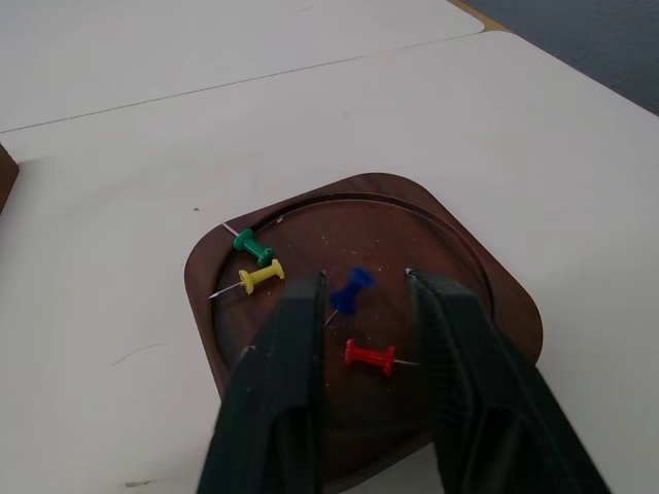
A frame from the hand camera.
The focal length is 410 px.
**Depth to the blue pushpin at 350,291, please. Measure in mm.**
132

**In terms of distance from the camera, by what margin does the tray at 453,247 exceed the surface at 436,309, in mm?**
71

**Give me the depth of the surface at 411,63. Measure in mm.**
263

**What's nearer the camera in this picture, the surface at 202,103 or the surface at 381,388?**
surface at 381,388

